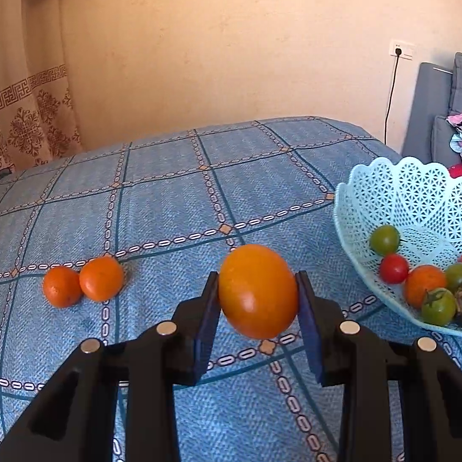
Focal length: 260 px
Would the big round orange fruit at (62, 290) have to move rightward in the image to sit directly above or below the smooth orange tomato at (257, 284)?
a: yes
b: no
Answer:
a: yes
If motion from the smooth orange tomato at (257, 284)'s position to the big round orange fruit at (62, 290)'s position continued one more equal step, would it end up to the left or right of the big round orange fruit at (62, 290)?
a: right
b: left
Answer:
b: left
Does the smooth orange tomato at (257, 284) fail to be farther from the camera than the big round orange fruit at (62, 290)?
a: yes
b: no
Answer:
a: yes
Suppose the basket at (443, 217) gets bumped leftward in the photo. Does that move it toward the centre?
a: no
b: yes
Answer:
b: yes
